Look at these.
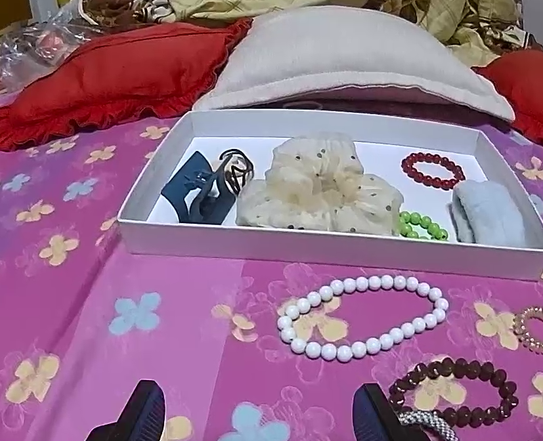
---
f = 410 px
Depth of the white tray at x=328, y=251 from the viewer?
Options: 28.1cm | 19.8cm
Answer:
28.1cm
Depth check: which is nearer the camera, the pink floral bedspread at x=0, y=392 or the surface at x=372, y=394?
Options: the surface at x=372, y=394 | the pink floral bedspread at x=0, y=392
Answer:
the surface at x=372, y=394
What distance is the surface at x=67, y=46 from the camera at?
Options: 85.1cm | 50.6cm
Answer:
85.1cm
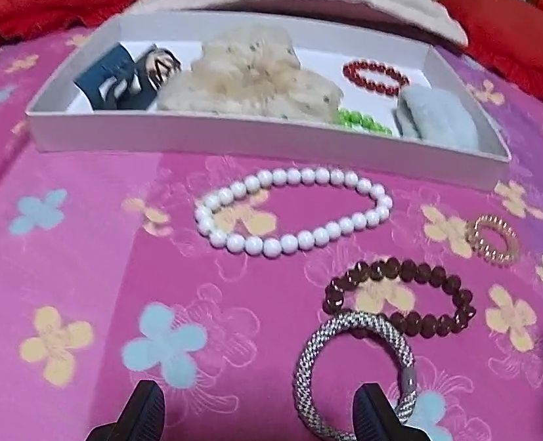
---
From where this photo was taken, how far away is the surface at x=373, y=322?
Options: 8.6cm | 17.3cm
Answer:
17.3cm
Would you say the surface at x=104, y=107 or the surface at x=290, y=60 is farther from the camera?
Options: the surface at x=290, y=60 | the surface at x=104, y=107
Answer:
the surface at x=290, y=60
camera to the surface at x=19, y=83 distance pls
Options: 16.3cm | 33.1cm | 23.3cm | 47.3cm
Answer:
33.1cm
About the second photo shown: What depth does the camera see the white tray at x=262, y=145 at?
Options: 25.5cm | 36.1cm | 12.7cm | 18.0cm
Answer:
25.5cm
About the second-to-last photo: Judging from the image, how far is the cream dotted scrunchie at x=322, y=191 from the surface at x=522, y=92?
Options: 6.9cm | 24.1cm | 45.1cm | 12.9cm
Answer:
45.1cm
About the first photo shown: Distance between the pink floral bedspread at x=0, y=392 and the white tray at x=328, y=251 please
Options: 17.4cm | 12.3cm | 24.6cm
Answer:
24.6cm
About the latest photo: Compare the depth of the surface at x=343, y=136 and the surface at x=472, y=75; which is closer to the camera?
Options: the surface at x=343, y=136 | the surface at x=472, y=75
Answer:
the surface at x=343, y=136
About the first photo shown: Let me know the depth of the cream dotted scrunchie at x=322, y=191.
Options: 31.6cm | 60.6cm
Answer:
31.6cm
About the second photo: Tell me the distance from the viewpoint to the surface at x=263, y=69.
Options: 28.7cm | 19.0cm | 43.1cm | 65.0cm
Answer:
28.7cm
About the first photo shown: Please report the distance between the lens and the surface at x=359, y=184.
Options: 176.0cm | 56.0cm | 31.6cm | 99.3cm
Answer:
31.6cm
